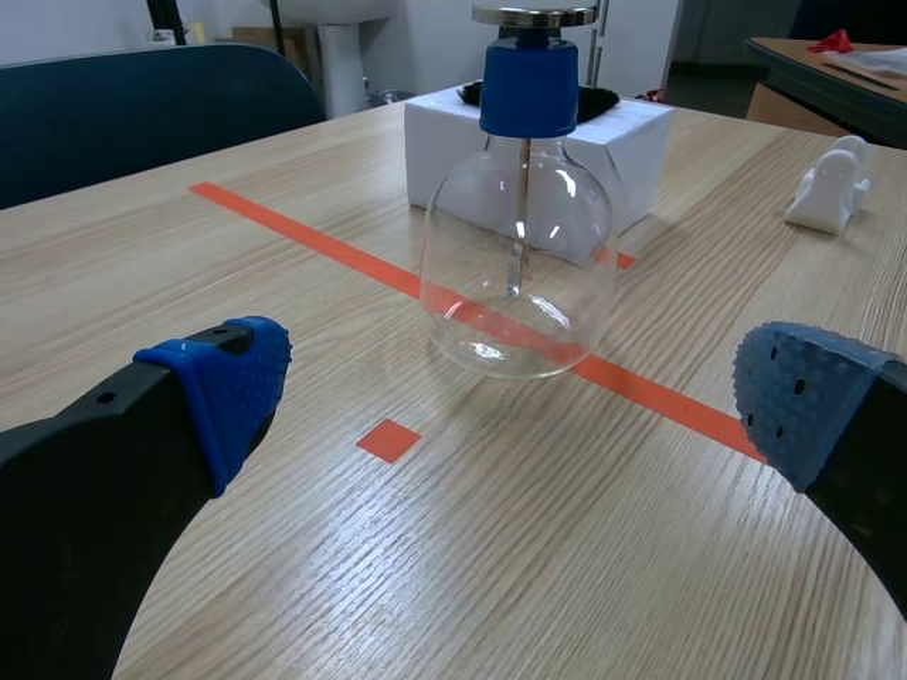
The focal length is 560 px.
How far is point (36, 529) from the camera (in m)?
0.06
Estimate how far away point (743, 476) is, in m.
0.23
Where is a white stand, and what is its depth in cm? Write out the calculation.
Position in the image: (342, 57)
Opposite edges: (323, 71), (361, 67)
Apparent span = √((361 − 323)² + (71 − 67)²) = 38 px
Physical span ≈ 15.1 cm
Depth = focal length × physical span / apparent span = 560 × 15.1 / 38 = 222.5 cm
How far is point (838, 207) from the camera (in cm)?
39.9
